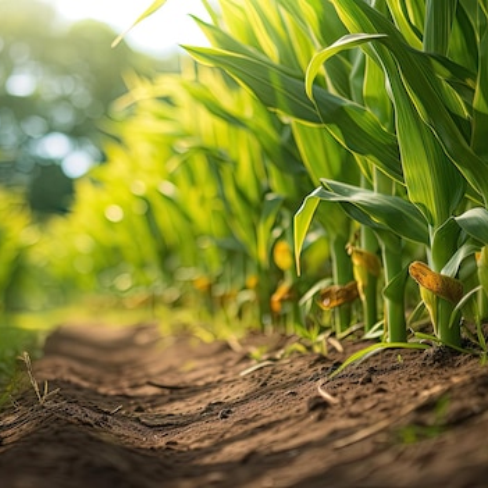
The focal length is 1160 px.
Estimate the true distance between the point at x=345, y=82 and the yellow corn husk at x=437, y=282.
=> roughly 0.56 m
What depth would a depth sensor at the camera report for the point at x=481, y=149?
=> roughly 1.77 m
which one closer to camera, the point at x=462, y=344 or the point at x=345, y=82?
=> the point at x=462, y=344
Distance of the yellow corn husk at x=437, y=282 from the lens?
=> roughly 1.82 m
